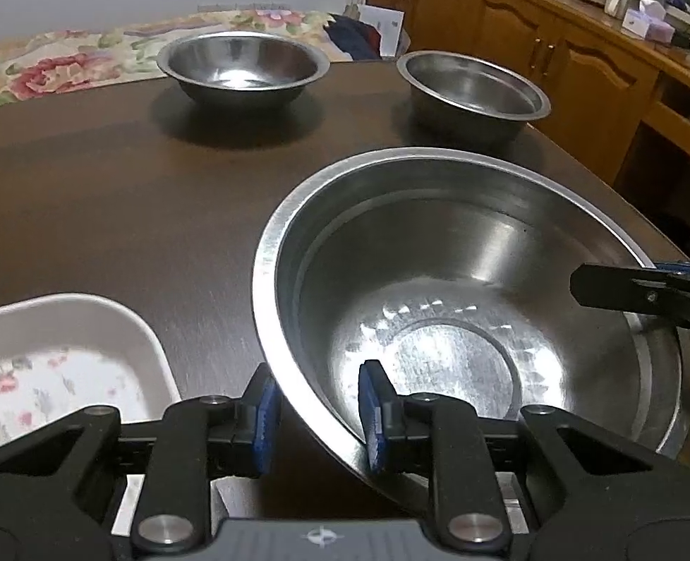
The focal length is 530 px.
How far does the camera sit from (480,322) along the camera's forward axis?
0.708 feet

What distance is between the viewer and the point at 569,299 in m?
0.213

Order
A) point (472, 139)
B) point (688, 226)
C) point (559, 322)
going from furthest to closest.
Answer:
point (688, 226), point (472, 139), point (559, 322)

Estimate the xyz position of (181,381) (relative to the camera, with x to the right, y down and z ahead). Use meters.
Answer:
(-0.066, 0.041, 0.203)

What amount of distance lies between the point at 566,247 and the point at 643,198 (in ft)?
4.785

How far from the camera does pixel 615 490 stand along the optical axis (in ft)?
0.210

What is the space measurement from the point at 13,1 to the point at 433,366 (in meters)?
2.191

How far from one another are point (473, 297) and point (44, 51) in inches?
52.09

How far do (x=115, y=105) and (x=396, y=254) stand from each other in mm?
282

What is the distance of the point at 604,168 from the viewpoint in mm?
1321

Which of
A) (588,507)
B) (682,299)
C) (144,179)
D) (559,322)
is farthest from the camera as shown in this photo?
(144,179)

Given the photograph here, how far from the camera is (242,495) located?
0.561 feet

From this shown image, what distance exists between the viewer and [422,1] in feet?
6.041

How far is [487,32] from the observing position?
158.4cm

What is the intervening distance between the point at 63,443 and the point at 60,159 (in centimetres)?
28.6

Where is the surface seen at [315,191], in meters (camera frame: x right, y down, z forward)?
(-0.010, -0.032, 0.187)

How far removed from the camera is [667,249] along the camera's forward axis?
34.4 cm

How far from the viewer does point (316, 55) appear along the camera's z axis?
401mm

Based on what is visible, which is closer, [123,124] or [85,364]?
[85,364]

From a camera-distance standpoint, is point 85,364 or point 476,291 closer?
point 85,364

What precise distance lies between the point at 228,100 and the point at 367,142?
0.346 ft

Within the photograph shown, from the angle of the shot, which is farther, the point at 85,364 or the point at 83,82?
the point at 83,82

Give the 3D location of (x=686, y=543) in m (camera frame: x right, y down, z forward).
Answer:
(0.044, 0.034, 0.051)
